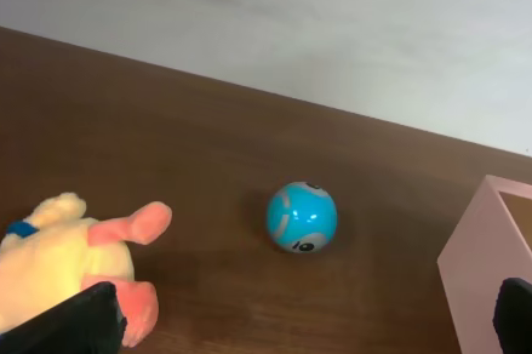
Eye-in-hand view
In the camera image, which way does the gripper travel when it goes straight from the blue ball over to the yellow plush toy: right or left? Answer: left
Suppose a pointer is wrongly resting on the blue ball instead of the yellow plush toy. To fix it, should it slide right or left in the picture? Answer: left
